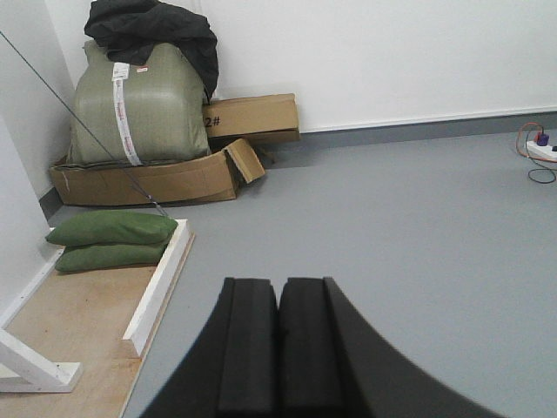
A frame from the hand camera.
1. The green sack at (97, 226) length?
I make the green sack at (97, 226) about 0.45 m.
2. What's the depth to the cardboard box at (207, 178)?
It's 2.01 m away.
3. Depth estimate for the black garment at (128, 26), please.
It's 1.97 m away.
